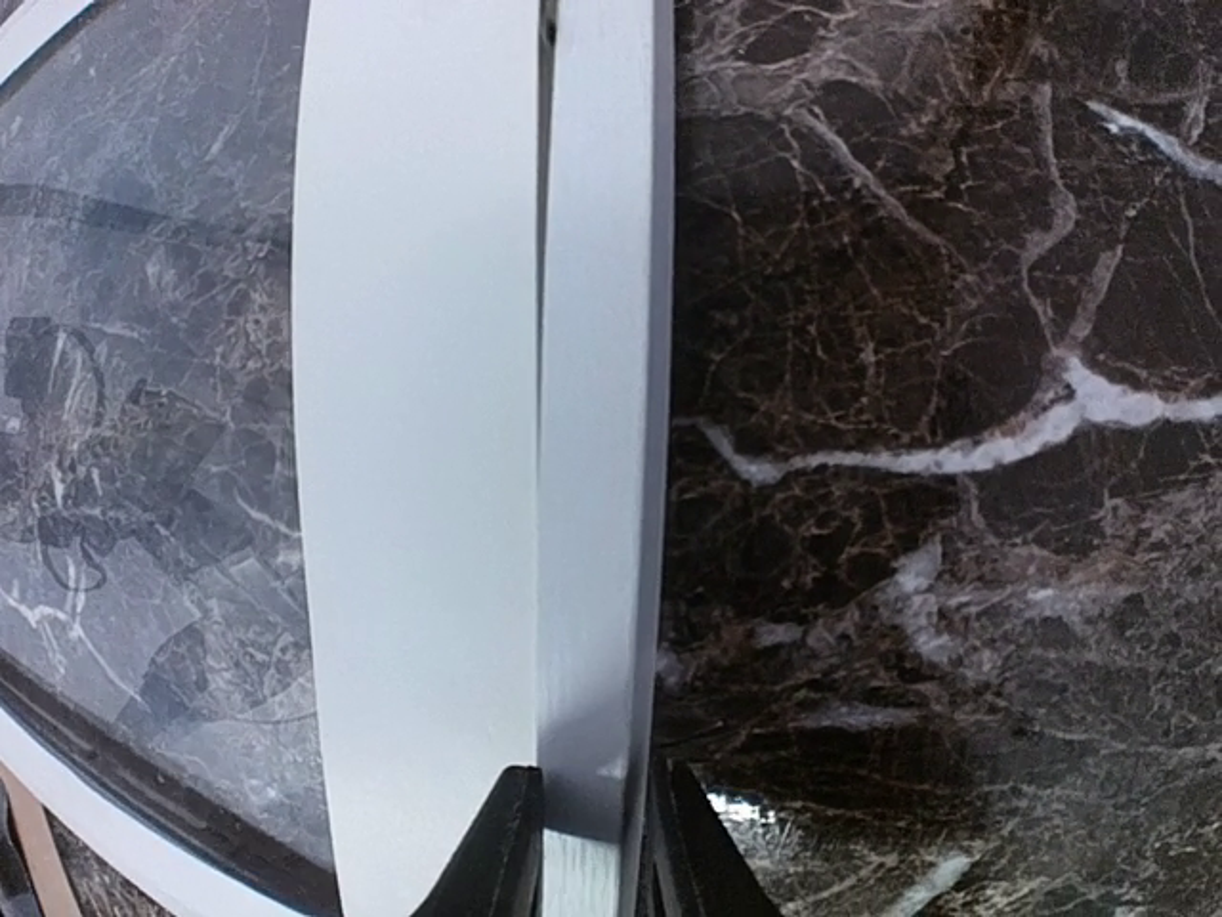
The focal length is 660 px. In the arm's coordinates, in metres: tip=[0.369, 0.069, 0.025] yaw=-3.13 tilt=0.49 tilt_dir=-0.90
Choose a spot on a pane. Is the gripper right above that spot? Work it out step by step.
Pane: at (155, 583)
Where the gripper would land: (596, 792)
Gap right in the image: about -0.129 m
Gap up in the image: about 0.016 m
Image right, in the arm's axes = (cos(yaw), sin(yaw)) = (cos(-3.13), sin(-3.13)) = (-1.000, -0.012)
Image up, in the arm's axes = (-sin(yaw), cos(yaw)) = (0.012, -1.000)
Move = gap right * image right + gap up * image up = -0.129 * (-1.000, -0.012) + 0.016 * (0.012, -1.000) = (0.129, -0.014) m
Goal = tip + move = (0.369, 0.069) + (0.129, -0.014) = (0.498, 0.055) m
Distance to move = sqrt(0.129^2 + (-0.014)^2) = 0.130 m
Lined up (within 0.02 m)? 0.130 >= 0.02, so no
